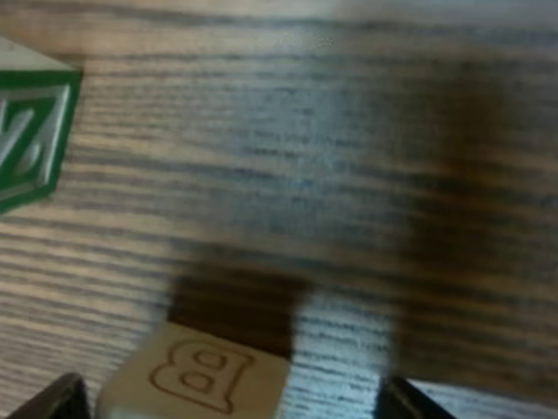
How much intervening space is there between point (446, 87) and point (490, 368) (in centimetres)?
5.4

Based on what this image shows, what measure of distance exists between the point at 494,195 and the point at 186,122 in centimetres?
5.9

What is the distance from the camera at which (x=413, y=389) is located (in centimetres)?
8.7

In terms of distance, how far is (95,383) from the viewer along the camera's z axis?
12.6 cm

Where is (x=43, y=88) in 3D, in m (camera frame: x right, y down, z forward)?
(-0.045, -0.023, 0.095)

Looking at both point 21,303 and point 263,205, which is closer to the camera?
point 263,205

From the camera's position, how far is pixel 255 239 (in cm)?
10.6

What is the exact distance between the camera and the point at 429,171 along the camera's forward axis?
9.6 cm

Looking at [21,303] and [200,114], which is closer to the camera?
[200,114]

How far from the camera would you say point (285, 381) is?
10.5 cm

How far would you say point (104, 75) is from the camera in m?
0.105

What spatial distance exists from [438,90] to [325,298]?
0.147ft

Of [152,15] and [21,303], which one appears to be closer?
[152,15]

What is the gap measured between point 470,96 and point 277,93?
0.034 metres

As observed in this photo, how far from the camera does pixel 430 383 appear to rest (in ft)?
0.348

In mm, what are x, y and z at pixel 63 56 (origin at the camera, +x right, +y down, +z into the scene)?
(-46, -32, 106)

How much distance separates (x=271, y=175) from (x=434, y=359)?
48mm

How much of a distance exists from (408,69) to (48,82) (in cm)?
6.6

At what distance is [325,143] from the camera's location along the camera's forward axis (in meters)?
0.098

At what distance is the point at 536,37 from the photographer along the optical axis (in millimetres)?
87

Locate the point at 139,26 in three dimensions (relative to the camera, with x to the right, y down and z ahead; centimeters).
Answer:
(-2.7, -3.6, 10.0)
